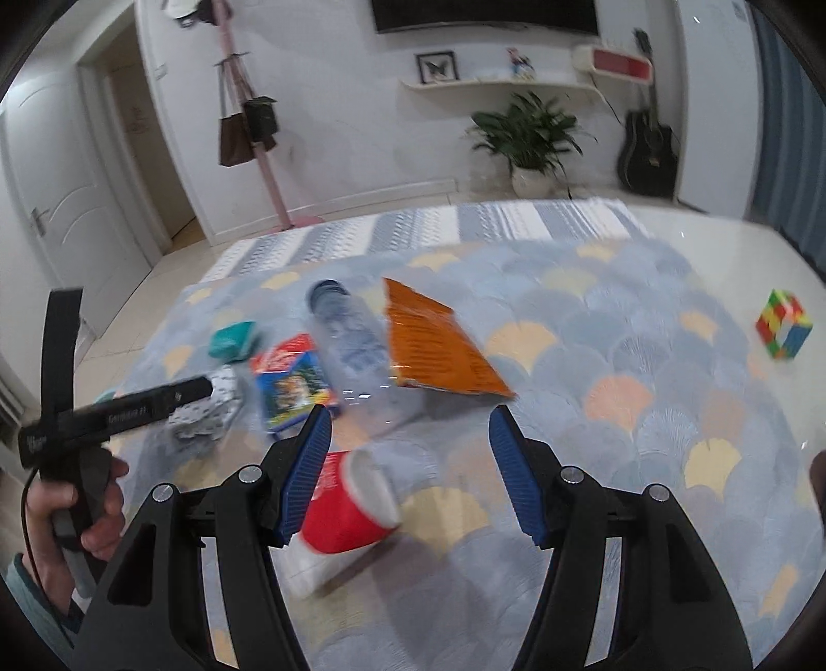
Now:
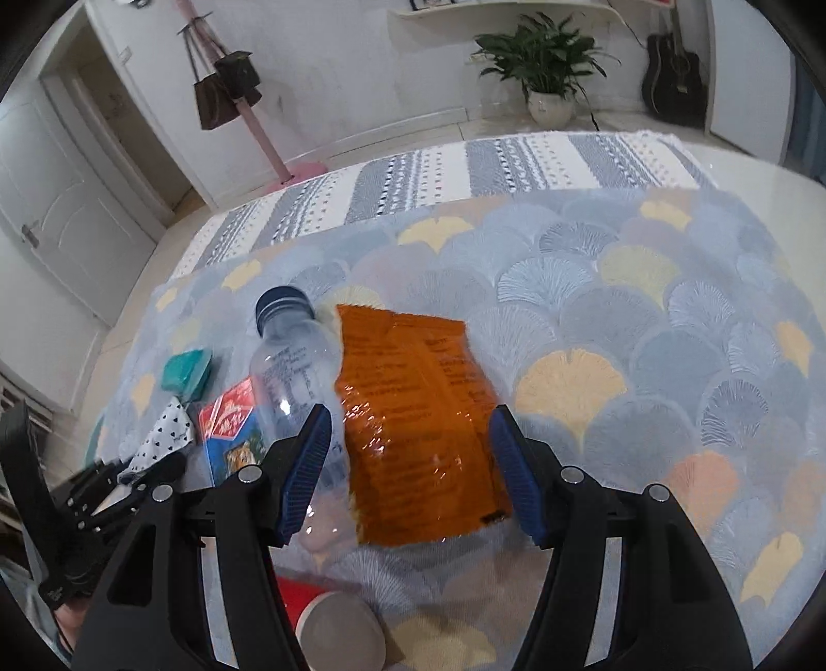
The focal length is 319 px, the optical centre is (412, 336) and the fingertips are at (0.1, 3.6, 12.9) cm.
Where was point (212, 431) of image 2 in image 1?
[264, 369]
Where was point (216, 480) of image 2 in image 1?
[265, 408]
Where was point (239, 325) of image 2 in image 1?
[282, 312]
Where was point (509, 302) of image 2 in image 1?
[483, 299]
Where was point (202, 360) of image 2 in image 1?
[252, 330]
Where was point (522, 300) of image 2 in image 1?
[492, 298]
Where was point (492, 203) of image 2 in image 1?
[474, 246]
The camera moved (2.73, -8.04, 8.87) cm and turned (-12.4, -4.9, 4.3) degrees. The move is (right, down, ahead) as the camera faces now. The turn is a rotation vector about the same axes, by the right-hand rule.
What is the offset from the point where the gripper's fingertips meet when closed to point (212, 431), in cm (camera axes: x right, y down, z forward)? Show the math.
Match in image 1: (264, 369)
Lens distortion: too large to triangulate
Estimated depth ≈ 17.2 cm
Right of the camera ≈ -13.1 cm
Down from the camera ≈ 6.2 cm
From the fingertips = (right, down, depth) - fingertips = (-13.1, 6.2, 17.2) - (0.1, 3.6, 12.9) = (-13.2, 2.6, 4.3) cm
Between the fingers? no
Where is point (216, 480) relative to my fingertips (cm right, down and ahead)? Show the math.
Match in image 1: (265, 408)
Lens distortion: too large to triangulate
Estimated depth ≈ 15.3 cm
Right of the camera ≈ -12.0 cm
Down from the camera ≈ 8.8 cm
From the fingertips = (right, down, depth) - fingertips = (-12.0, 8.8, 15.3) - (0.1, 3.6, 12.9) = (-12.1, 5.2, 2.4) cm
Between the fingers? no
